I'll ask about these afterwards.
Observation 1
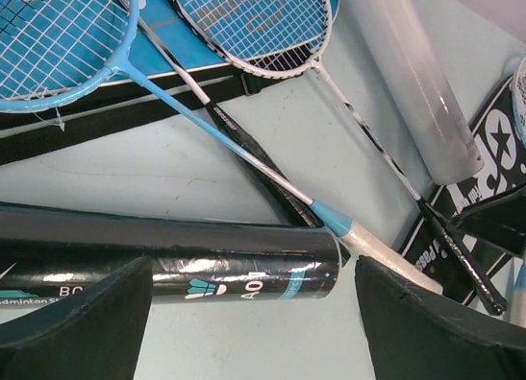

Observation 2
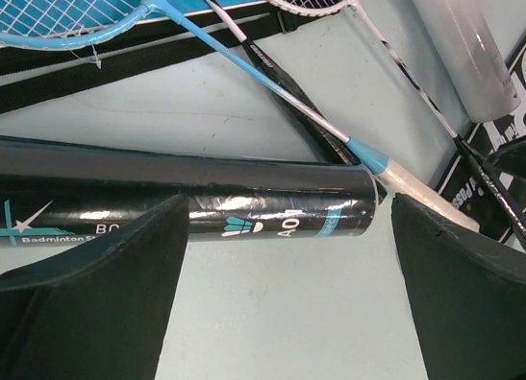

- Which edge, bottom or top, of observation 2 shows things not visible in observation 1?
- Bottom
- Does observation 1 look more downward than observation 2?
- No
